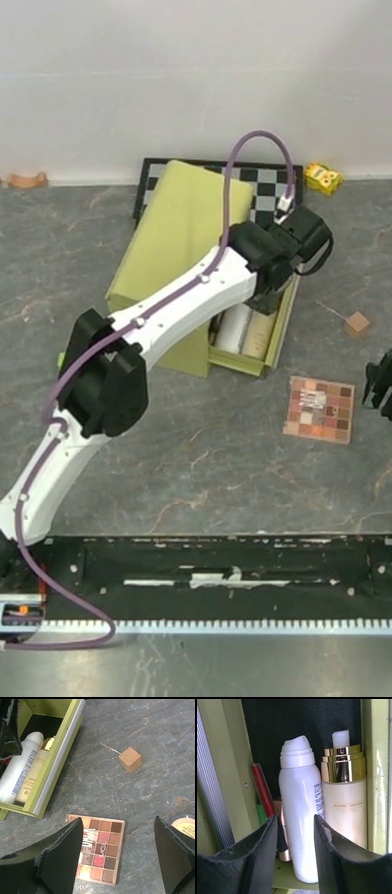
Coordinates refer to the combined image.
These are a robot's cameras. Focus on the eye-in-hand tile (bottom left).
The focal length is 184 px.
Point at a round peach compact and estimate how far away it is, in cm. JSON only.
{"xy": [188, 828], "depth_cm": 26.6}
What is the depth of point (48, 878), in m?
0.077
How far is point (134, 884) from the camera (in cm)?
27.5
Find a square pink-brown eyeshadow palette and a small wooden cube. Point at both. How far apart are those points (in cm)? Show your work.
Square pink-brown eyeshadow palette: pixel (100, 847), depth ~ 29.7 cm
Small wooden cube: pixel (130, 759), depth ~ 32.2 cm
Gap in the image plane ~ 15.6 cm
Depth gap = 32.2 - 29.7 = 2.5 cm
Total distance = sqrt(gap in the image plane**2 + depth gap**2) = sqrt(15.6**2 + 2.5**2) = 15.8 cm
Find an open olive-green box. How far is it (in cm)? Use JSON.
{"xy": [56, 758], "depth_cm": 30.8}
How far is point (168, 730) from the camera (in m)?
0.367
